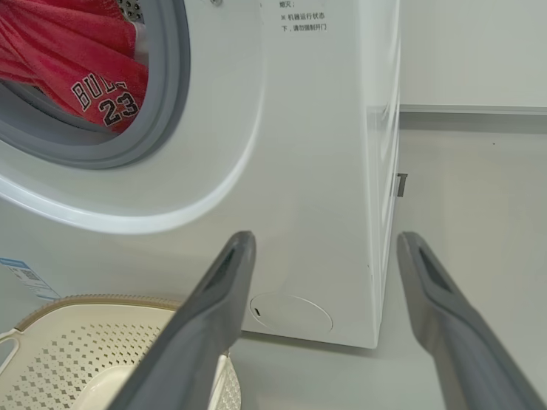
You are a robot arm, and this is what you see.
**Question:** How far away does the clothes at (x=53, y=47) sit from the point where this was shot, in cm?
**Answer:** 30.9

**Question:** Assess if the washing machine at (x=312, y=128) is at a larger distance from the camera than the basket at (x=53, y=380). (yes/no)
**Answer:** No.

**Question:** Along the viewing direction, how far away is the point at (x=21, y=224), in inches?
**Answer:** 19.0

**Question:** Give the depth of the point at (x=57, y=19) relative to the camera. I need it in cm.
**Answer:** 29.9

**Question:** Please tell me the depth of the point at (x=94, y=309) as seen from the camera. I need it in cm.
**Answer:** 47.4

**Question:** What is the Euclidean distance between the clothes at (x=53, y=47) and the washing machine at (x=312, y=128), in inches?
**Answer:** 8.3

